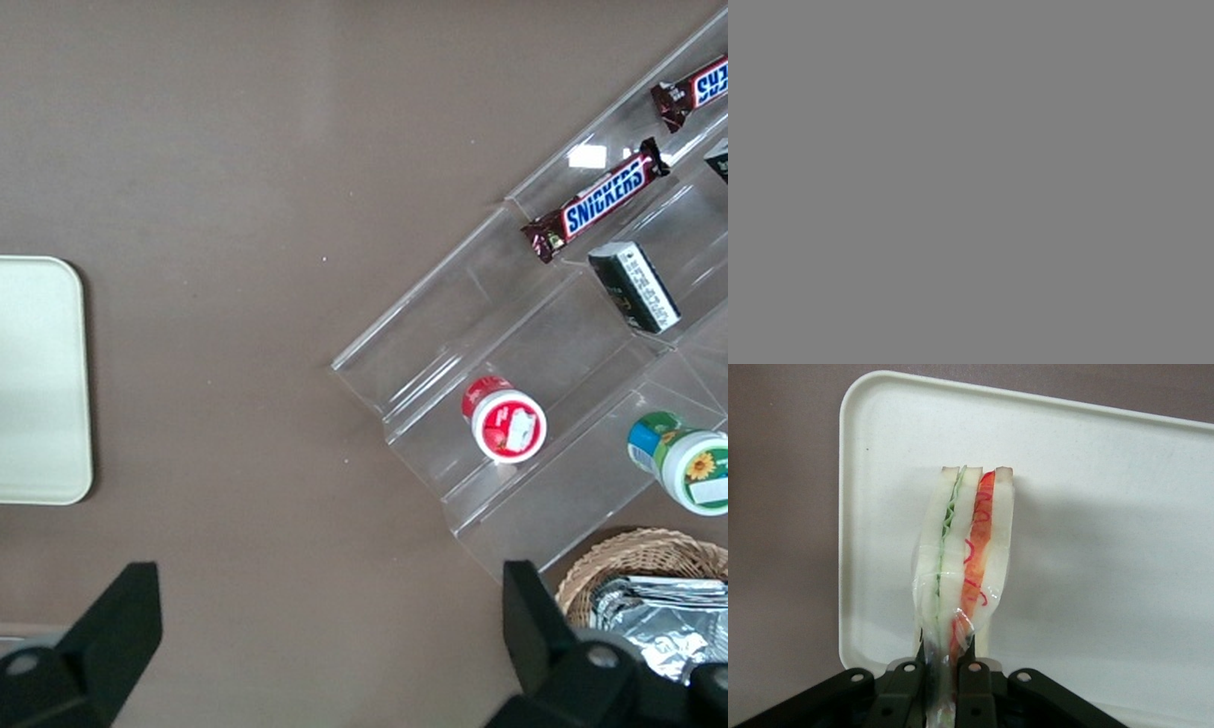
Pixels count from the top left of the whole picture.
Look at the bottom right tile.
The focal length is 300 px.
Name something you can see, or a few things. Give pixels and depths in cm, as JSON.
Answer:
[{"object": "sandwich", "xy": [964, 561], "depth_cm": 14.9}]

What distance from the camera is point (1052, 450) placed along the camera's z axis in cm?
20.9

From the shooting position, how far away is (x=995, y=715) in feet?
0.280

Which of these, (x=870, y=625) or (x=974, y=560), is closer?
(x=974, y=560)

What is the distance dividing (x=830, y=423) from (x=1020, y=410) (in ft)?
0.455

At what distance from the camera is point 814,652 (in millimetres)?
290

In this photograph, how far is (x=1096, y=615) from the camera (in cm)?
25.0

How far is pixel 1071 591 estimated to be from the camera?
0.244m

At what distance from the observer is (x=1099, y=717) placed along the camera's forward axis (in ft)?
0.292

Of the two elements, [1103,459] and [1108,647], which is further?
[1108,647]

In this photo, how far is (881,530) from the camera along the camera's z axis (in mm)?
239

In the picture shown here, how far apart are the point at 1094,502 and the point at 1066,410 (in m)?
0.068

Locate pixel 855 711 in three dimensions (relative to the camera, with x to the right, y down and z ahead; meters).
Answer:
(-0.042, 0.058, 0.105)

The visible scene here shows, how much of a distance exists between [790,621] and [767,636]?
1.34 inches

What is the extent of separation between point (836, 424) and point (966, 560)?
0.508ft

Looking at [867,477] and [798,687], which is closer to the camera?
[867,477]

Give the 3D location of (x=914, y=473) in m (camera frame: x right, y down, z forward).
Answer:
(-0.044, -0.058, 0.222)

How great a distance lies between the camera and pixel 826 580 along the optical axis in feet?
0.859
